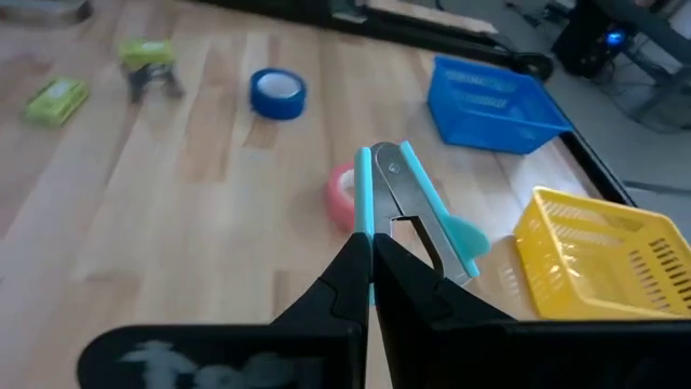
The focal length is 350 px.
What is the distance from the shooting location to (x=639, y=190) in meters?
2.13

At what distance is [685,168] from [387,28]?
2.98 meters

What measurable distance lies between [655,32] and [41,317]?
379.7cm

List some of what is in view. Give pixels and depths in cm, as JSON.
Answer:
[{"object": "teal stapler remover", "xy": [416, 211], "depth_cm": 12.4}]

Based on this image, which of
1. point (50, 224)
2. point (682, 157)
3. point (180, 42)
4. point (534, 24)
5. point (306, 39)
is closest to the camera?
point (50, 224)

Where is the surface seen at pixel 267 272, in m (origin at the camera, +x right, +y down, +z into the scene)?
(-0.056, 0.060, 0.262)

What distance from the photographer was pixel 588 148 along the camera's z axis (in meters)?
0.47

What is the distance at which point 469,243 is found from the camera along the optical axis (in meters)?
0.12

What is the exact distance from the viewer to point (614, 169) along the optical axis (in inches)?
86.06

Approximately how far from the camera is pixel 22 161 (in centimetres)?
26.8

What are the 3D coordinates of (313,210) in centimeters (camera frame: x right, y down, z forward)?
(-2.6, 1.5, 31.1)

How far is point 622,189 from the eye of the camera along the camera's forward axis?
0.43 metres

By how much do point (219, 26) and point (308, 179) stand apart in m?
0.28

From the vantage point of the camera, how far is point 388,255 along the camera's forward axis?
87 millimetres

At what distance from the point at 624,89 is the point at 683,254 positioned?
3511 mm

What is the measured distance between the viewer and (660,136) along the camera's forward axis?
2.65m

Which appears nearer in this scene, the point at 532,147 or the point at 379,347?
the point at 379,347

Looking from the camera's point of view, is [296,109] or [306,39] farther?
[306,39]
